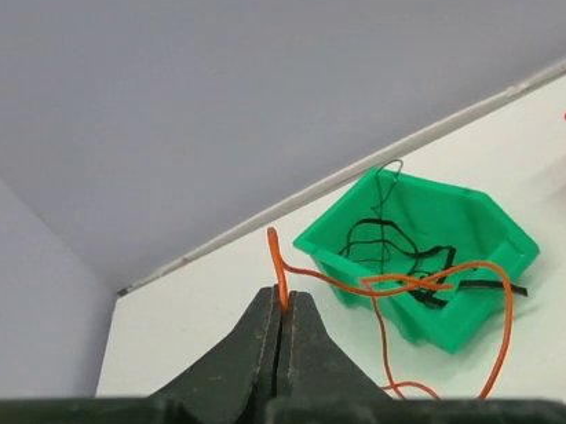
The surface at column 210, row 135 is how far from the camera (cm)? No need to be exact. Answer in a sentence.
From the lens, the surface at column 210, row 135 is about 70 cm away.
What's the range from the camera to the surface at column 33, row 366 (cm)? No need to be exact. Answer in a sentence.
The distance from the camera to the surface at column 33, row 366 is 59 cm.
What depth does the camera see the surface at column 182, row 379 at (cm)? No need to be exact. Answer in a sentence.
Seen from the camera, the surface at column 182, row 379 lies at a depth of 9 cm.
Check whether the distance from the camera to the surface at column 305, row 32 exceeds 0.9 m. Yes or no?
no
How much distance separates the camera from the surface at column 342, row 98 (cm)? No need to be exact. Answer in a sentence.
The surface at column 342, row 98 appears at a camera distance of 69 cm.
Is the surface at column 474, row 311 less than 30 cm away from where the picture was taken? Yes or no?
no
